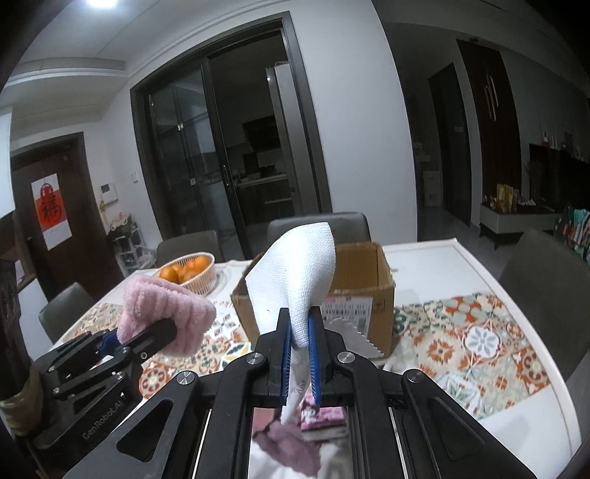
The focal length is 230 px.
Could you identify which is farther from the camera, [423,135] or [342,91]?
[423,135]

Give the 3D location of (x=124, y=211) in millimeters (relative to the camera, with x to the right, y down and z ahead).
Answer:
(-1816, -441, 1836)

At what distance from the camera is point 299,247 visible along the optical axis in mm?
139

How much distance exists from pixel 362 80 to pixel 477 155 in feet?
5.648

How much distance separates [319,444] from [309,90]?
5.267 ft

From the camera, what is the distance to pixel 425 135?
9.228ft

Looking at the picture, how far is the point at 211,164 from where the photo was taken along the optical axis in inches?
64.05

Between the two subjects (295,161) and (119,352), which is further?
(295,161)

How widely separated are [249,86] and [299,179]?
2456 mm

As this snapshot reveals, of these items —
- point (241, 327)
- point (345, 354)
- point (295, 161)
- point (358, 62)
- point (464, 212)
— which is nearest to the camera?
point (345, 354)

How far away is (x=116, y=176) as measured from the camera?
1670 millimetres

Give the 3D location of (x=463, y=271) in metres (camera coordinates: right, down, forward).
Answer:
(0.434, 0.045, 0.481)

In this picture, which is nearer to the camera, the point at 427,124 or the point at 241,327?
the point at 241,327

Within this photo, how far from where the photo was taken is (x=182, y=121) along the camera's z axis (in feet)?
4.853

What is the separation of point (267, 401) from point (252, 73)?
354.5 centimetres

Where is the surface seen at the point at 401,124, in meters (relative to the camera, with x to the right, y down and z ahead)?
(0.651, -0.819, 1.162)

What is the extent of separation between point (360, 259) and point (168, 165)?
196.6 centimetres

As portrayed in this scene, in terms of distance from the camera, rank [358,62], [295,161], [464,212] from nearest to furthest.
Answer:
1. [358,62]
2. [295,161]
3. [464,212]

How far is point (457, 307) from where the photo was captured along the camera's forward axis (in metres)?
0.383

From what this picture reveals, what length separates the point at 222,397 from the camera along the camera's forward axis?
0.059 metres

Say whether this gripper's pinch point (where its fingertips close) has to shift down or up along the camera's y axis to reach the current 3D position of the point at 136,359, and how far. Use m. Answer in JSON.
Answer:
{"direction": "down", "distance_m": 0.024}

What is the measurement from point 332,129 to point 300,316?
4.682 feet

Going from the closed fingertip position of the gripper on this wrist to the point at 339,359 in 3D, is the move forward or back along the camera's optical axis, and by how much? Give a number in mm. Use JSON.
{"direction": "back", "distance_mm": 52}

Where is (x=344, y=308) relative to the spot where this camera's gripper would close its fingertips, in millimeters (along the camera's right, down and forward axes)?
(59, 35, 160)

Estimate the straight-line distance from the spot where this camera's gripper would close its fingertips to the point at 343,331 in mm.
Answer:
29

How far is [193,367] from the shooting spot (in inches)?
15.02

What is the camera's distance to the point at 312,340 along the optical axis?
0.298 feet
